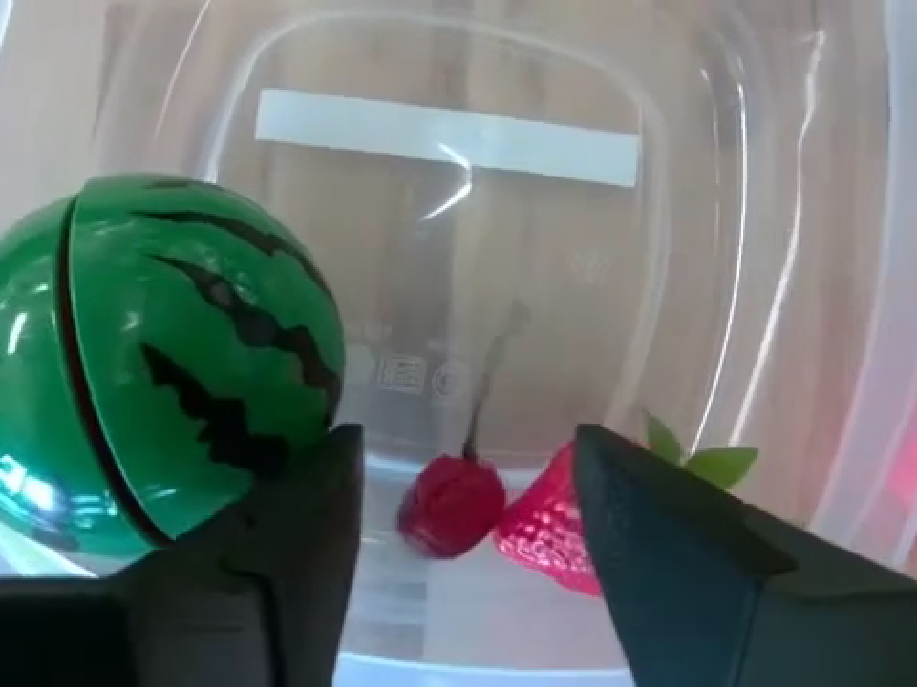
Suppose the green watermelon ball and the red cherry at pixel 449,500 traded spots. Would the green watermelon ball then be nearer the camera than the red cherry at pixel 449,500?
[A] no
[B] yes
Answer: [A]
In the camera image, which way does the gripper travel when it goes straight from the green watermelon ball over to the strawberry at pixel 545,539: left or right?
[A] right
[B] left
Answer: [A]
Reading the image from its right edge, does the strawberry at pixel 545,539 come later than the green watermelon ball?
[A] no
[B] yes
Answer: [A]
